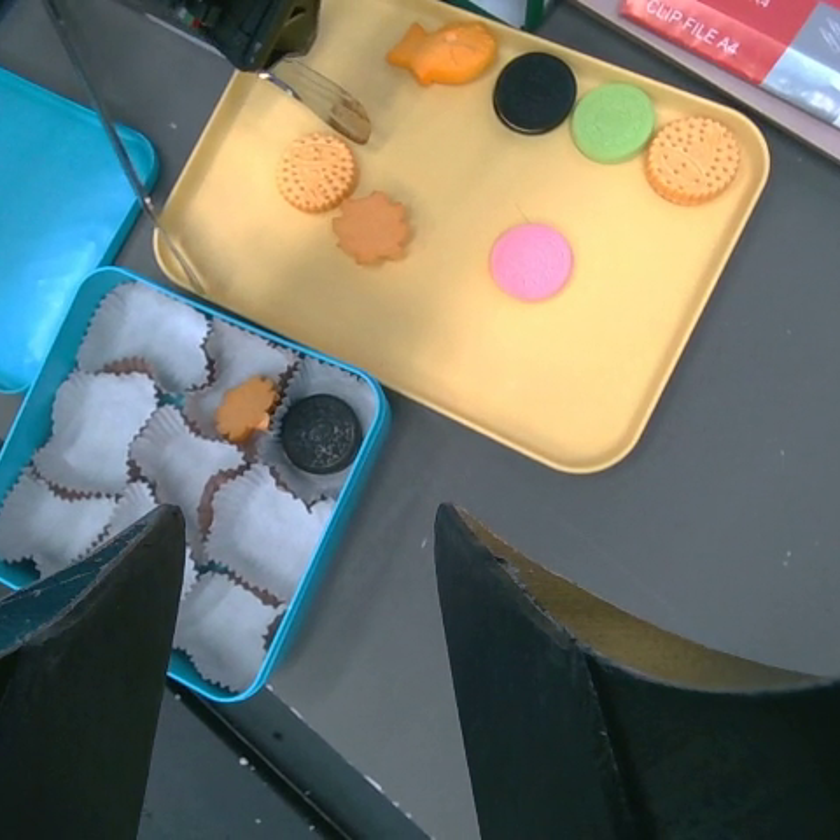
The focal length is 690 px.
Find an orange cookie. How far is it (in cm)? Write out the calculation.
Location: (242, 408)
Edges: (233, 442), (257, 376)
Size in the image = √((257 − 233)² + (442 − 376)²) = 70 px
Physical size ≈ 3.9 cm
Depth = focal length × physical size / size in the image = 690 × 3.9 / 70 = 38.4 cm
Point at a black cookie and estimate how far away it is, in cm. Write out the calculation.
Location: (321, 433)
Edges: (321, 394), (321, 473)
Size in the image = 473 − 394 = 79 px
Physical size ≈ 4.4 cm
Depth = focal length × physical size / size in the image = 690 × 4.4 / 79 = 38.4 cm
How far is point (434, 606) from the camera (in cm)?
37.5
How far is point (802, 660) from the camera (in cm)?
34.1
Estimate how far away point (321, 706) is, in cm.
37.9
